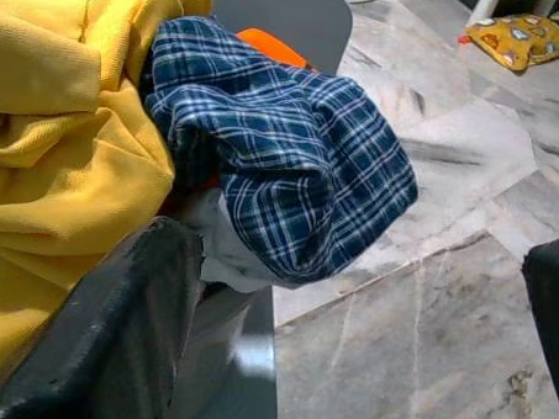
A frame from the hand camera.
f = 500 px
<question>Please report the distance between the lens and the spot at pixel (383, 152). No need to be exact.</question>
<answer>31 cm</answer>
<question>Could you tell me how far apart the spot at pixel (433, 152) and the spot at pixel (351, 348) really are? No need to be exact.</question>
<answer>59 cm</answer>
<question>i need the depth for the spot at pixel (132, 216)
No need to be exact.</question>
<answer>24 cm</answer>
